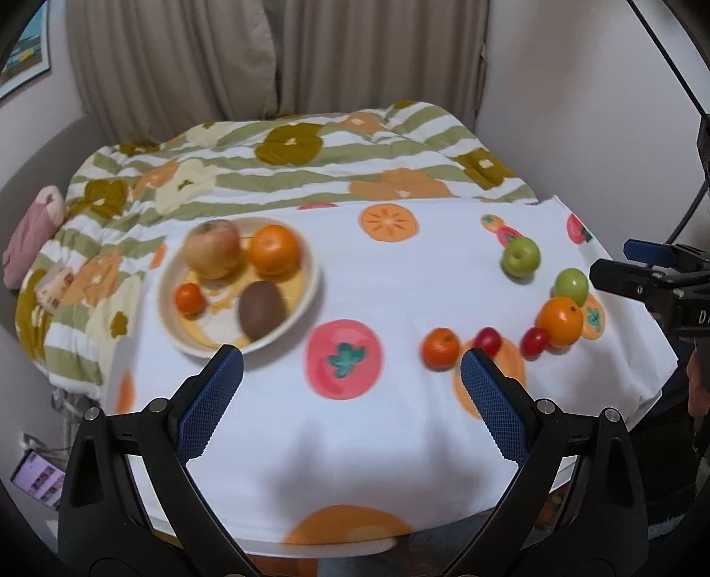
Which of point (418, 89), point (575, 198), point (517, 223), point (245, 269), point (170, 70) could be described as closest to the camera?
point (245, 269)

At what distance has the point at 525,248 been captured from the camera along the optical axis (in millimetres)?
290

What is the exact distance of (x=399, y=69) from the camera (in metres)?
1.056

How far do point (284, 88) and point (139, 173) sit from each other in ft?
2.419

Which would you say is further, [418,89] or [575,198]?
[418,89]

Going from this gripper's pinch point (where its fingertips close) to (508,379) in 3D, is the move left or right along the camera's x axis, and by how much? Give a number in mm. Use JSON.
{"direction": "right", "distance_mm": 55}

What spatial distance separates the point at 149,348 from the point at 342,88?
52.43 inches

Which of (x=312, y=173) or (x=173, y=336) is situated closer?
(x=173, y=336)

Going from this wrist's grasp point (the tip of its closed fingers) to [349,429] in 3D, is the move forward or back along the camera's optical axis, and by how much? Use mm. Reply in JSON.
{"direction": "forward", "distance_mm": 79}

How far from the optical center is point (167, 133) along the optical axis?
1090 millimetres

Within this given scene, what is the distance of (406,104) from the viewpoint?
3.372 feet

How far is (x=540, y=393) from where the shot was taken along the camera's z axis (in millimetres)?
218

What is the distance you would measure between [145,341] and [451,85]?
1.575 metres

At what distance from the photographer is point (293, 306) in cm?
28.2

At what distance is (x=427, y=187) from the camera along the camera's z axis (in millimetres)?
731

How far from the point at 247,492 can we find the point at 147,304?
256mm

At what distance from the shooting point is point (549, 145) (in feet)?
2.552

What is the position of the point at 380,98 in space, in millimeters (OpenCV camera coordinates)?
(134, -868, 1179)

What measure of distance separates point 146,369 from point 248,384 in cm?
13.3

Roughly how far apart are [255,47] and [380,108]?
69.9 cm

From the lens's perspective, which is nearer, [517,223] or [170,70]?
[517,223]

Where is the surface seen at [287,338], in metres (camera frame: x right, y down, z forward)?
(-0.067, 0.068, 0.266)

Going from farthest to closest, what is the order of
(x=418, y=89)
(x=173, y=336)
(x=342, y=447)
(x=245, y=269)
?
(x=418, y=89)
(x=245, y=269)
(x=173, y=336)
(x=342, y=447)

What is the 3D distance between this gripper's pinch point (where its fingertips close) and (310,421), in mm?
133

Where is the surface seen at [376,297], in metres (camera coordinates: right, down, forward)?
(0.026, 0.029, 0.300)

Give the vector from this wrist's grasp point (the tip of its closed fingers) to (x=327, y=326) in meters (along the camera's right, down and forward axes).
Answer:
(-0.026, 0.022, 0.146)

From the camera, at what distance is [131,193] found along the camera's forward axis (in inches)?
29.72
